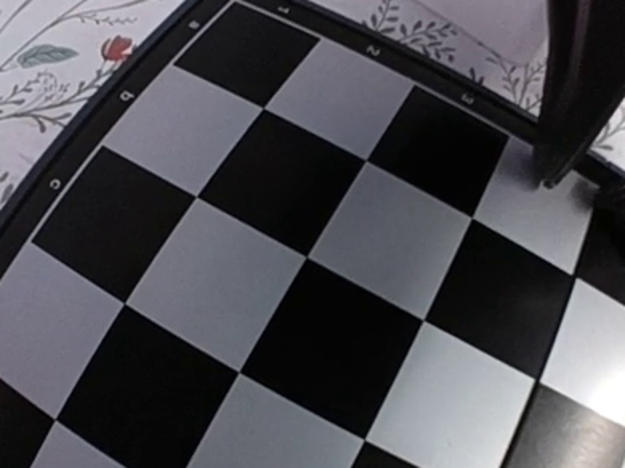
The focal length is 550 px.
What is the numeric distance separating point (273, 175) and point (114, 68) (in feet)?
0.250

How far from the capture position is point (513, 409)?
0.389 ft

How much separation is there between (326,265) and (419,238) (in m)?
0.025

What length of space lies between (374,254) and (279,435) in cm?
4.8

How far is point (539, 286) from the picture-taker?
13.2cm

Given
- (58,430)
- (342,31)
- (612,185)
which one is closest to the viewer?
(58,430)

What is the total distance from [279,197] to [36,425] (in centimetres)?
8.0

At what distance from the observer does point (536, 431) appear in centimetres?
11.6

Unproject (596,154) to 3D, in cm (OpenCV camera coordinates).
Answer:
(8.7, -2.6, 15.1)

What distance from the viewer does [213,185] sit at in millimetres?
136

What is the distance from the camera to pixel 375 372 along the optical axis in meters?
0.120

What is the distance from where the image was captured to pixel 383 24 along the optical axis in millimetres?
185

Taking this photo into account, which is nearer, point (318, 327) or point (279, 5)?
point (318, 327)

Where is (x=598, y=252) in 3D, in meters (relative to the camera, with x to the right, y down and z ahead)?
(0.079, 0.004, 0.137)

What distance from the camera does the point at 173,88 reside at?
0.147 m

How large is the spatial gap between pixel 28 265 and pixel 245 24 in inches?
3.65

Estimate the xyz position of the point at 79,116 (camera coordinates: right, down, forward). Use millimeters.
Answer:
(-65, -33, 141)

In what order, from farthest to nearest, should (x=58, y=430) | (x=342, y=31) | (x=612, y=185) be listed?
(x=342, y=31)
(x=612, y=185)
(x=58, y=430)

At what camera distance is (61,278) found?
0.124 metres

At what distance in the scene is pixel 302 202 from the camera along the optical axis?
0.445 feet

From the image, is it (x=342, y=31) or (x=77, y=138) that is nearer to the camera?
(x=77, y=138)

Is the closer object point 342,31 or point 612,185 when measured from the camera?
point 612,185
